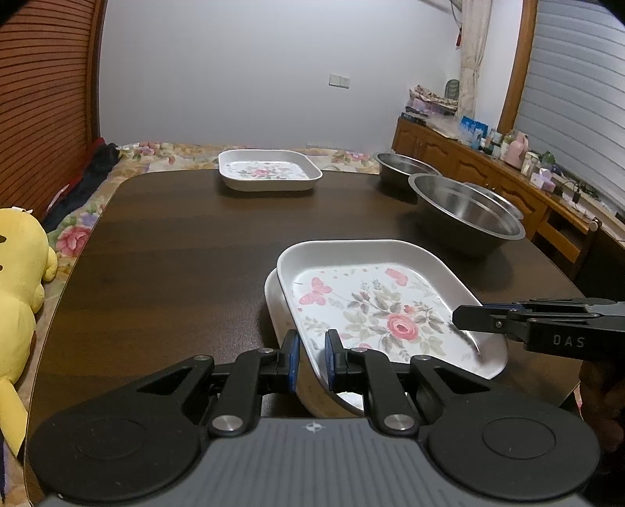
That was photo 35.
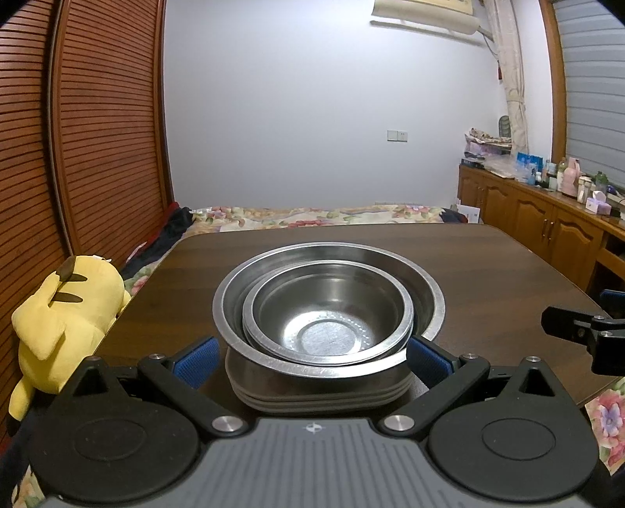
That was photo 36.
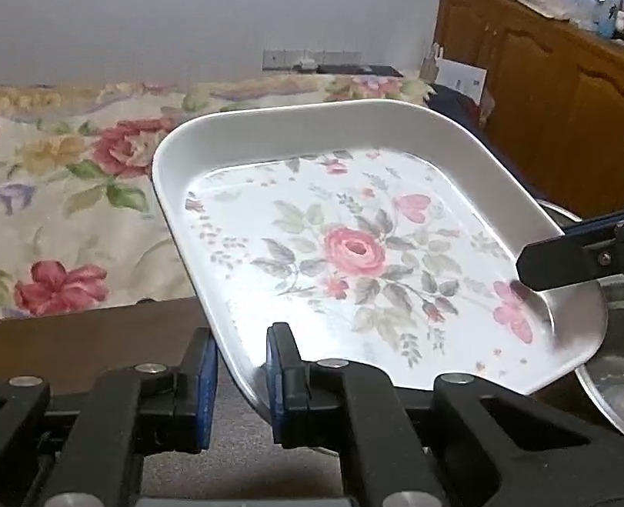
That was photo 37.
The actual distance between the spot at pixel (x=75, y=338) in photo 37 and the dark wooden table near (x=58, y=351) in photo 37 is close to 1.6 cm.
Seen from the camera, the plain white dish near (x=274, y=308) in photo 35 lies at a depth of 18.2 cm.
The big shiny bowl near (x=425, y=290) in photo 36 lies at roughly 21.9 cm from the camera.
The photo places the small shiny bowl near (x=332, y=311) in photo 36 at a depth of 26.6 cm.
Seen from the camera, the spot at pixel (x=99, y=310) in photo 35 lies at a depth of 17.5 cm.
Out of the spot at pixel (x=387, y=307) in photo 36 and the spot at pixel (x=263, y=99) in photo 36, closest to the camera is the spot at pixel (x=387, y=307) in photo 36.
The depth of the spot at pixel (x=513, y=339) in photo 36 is 24.8 cm.
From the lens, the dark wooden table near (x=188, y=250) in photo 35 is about 25.0 cm away.
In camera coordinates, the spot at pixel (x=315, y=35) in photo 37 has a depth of 209.0 cm.
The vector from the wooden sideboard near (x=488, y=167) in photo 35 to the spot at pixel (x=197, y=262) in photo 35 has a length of 164.6 cm.
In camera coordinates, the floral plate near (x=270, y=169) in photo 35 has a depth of 43.5 cm.
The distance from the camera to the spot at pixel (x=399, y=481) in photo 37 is 6.8 cm.
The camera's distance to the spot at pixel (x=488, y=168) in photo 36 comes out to 172.0 cm.
